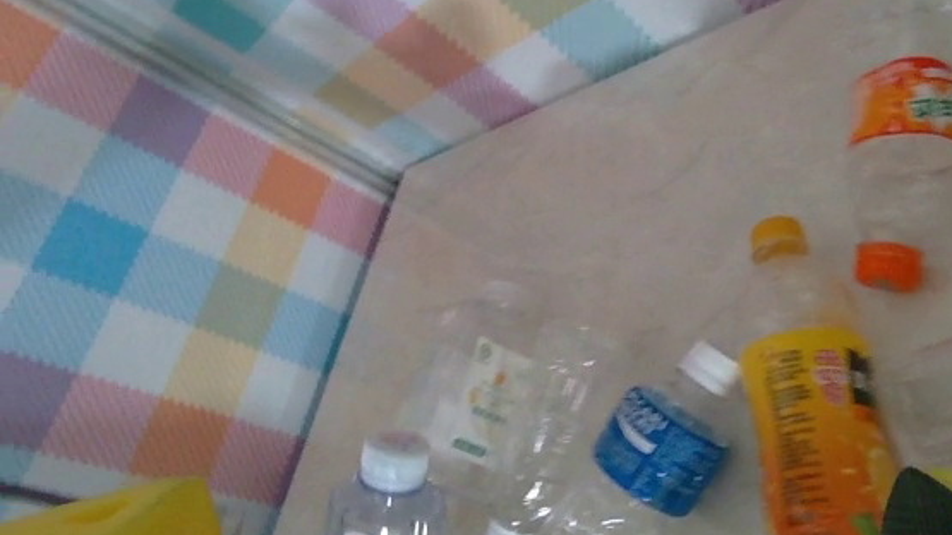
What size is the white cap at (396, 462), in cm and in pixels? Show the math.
Actual size ~ 3.1 cm
Endpoints: (361, 462), (427, 462)
Size in pixels = 427 - 361 = 66 px
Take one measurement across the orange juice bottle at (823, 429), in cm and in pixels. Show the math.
Actual size ~ 5.1 cm
Endpoints: (759, 437), (878, 423)
Size in pixels = sqrt((878 - 759)**2 + (437 - 423)**2) = 120 px
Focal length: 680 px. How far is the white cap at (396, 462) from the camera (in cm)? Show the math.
Depth = focal length * actual size / size in pixels = 680 * 3.1 / 66 = 31.9 cm
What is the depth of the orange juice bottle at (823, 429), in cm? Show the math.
Depth = focal length * actual size / size in pixels = 680 * 5.1 / 120 = 28.9 cm
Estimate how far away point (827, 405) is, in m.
0.296
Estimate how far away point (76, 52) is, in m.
0.768
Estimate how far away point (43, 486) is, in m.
0.693
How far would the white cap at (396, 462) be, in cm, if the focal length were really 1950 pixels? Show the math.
Depth = focal length * actual size / size in pixels = 1950 * 3.1 / 66 = 91.6 cm
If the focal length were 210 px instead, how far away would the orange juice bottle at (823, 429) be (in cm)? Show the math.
Depth = focal length * actual size / size in pixels = 210 * 5.1 / 120 = 8.9 cm
